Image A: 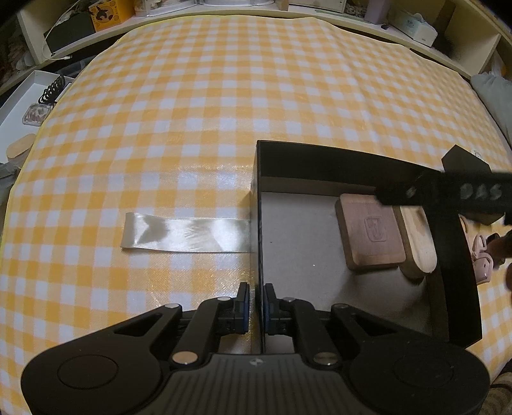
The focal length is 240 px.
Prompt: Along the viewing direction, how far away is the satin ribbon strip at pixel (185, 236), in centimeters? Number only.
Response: 20.4

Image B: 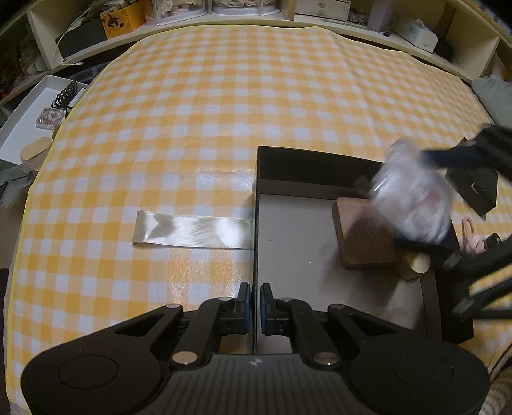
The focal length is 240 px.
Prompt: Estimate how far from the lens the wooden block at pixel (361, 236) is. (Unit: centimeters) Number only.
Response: 22.0

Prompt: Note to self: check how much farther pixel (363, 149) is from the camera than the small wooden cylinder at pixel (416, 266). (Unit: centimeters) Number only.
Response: 8.5

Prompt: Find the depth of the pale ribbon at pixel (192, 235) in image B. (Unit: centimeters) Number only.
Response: 22.3

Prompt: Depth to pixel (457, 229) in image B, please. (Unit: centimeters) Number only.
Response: 25.0

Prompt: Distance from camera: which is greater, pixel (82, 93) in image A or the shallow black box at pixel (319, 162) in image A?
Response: pixel (82, 93) in image A

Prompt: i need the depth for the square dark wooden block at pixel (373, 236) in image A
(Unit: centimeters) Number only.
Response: 20.6

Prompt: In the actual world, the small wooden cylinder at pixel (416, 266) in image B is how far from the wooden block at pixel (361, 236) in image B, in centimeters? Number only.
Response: 6.8

